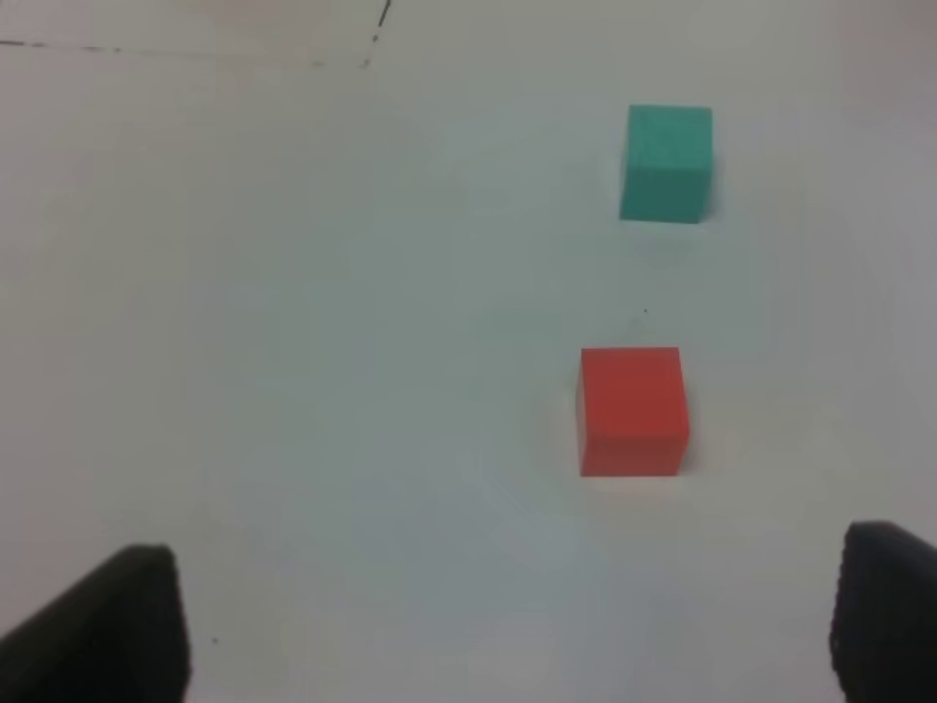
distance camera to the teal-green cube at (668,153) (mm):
433
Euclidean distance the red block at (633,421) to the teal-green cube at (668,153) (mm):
150
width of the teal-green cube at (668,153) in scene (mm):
41
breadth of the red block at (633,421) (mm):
43
